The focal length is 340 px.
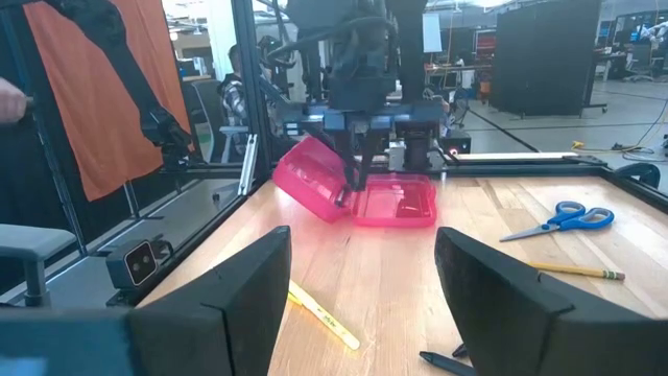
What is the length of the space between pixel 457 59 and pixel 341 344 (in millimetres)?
5126

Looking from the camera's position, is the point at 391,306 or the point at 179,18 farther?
the point at 179,18

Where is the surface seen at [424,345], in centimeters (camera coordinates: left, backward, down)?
(-8.4, -31.0, 14.5)

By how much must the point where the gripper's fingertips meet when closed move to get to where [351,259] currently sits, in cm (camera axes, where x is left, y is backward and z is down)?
(-1.4, -34.4, 7.9)

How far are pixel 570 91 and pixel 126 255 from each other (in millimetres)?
5533

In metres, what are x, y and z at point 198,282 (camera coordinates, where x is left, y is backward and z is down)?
(0.027, -0.069, 0.019)

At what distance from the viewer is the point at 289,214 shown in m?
0.609

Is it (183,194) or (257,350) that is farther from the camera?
(183,194)

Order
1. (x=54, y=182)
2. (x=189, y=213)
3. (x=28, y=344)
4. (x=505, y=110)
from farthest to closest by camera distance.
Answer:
1. (x=505, y=110)
2. (x=189, y=213)
3. (x=54, y=182)
4. (x=28, y=344)

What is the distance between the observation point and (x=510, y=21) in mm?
4477

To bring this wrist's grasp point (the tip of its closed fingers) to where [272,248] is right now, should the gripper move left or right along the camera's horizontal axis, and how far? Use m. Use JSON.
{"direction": "left", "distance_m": 0.026}

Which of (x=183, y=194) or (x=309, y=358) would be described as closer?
(x=309, y=358)

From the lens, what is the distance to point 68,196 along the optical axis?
2110mm

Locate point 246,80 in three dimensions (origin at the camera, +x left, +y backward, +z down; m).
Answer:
(0.188, -0.740, -0.231)

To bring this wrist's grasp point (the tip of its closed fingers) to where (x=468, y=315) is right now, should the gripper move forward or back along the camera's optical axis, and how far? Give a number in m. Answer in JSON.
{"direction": "back", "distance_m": 0.025}

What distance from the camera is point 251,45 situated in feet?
2.349

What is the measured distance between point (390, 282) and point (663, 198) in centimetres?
48.1

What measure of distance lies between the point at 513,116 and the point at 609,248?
16.880ft

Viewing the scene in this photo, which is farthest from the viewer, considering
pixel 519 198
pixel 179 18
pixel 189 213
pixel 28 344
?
pixel 179 18

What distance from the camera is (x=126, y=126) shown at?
2.558 m

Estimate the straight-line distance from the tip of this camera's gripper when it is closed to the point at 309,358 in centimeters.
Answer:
23.6

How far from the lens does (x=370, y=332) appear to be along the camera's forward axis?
32.7 centimetres

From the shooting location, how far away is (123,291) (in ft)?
1.293

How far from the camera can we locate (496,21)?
4519mm

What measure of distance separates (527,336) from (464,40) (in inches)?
209.92

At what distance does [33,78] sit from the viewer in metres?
1.985

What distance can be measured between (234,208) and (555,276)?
0.521 meters
